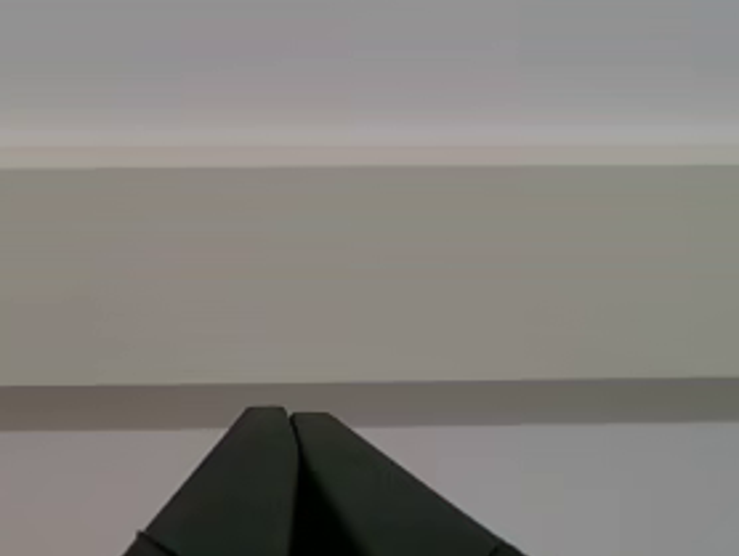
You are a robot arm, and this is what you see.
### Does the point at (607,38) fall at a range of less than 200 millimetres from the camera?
Nope.

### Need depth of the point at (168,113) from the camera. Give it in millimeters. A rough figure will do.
387

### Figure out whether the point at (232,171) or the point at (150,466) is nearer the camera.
point at (232,171)

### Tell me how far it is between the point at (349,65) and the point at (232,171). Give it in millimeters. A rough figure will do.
61

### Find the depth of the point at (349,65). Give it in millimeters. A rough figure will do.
393

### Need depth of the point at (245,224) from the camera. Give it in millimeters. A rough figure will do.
389

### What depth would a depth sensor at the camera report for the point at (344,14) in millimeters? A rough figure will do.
386

